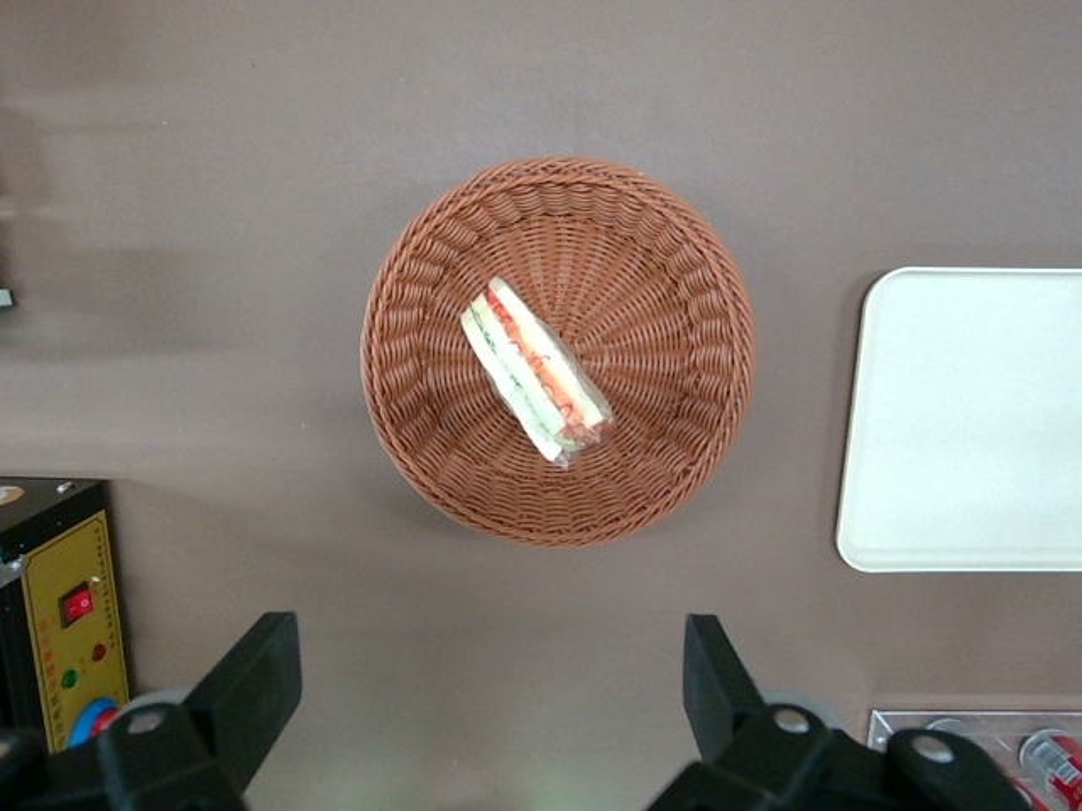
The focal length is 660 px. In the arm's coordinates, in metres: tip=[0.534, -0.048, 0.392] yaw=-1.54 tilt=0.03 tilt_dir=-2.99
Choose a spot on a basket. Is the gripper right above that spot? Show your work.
Basket: pixel (611, 261)
Where the gripper would land: (523, 409)
Offset right in the image ~ 0.068 m
Offset up in the image ~ 0.100 m
Image right, in the arm's axes = (cos(yaw), sin(yaw)) = (cos(-1.54), sin(-1.54)) = (0.031, -1.000)
Image up, in the arm's axes = (-sin(yaw), cos(yaw)) = (1.000, 0.031)
Move = offset right * image right + offset up * image up = 0.068 * (0.031, -1.000) + 0.100 * (1.000, 0.031) = (0.102, -0.065) m
Target = tip + move = (0.534, -0.048) + (0.102, -0.065) = (0.636, -0.113) m
Length of the move = sqrt(0.102**2 + (-0.065)**2) = 0.121 m
Lined up (within 0.02 m)? 0.121 >= 0.02, so no
